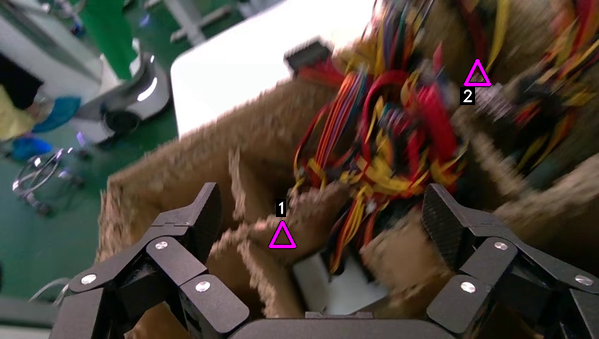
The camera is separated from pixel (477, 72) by 283 millimeters.
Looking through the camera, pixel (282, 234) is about 259 millimeters away.
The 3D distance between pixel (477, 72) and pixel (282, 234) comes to 231 millimeters.
